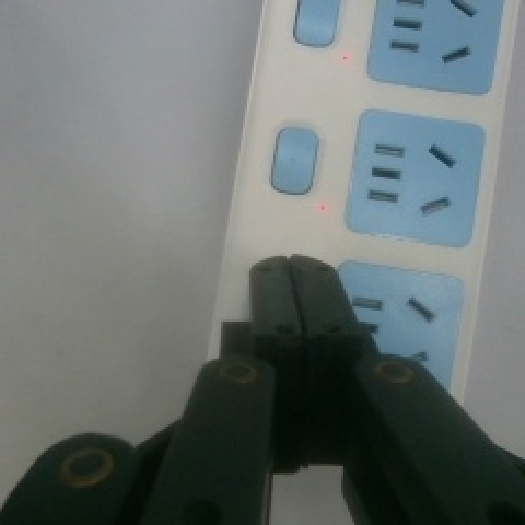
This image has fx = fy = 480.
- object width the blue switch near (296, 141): 11 mm.
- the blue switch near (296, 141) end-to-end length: 19 mm.
